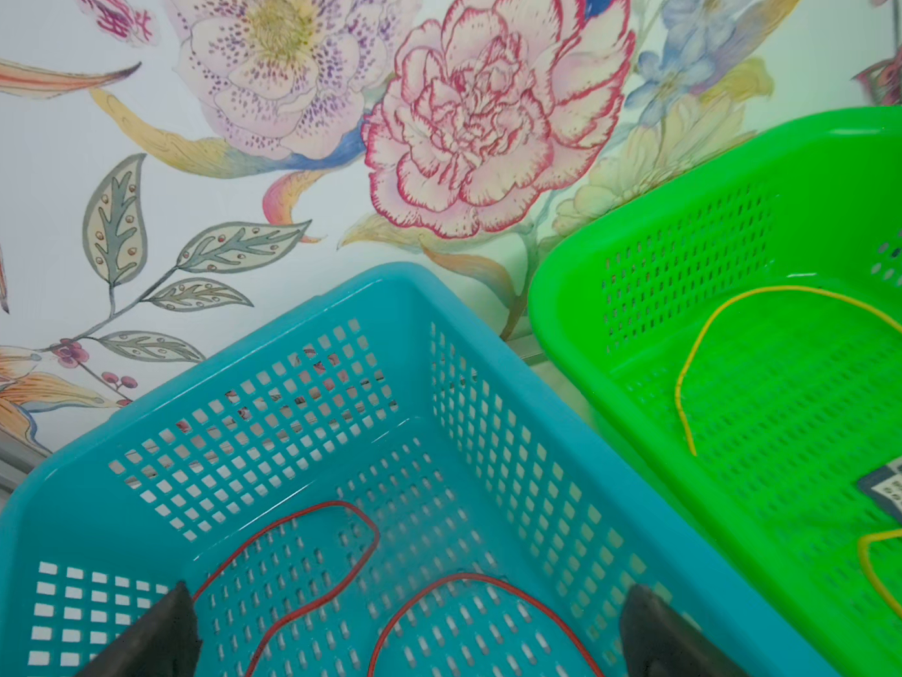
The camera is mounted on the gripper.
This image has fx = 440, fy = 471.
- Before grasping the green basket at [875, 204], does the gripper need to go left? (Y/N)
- N
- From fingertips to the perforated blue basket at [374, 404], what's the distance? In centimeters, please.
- 21.2 cm in a straight line.
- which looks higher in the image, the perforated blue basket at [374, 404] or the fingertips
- The perforated blue basket at [374, 404] is higher in the image.
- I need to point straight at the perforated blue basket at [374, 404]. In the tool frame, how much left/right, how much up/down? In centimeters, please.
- The gripper should go 2.5 cm to the left and 7.1 cm down.
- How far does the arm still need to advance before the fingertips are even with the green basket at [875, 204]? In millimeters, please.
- 212 mm.
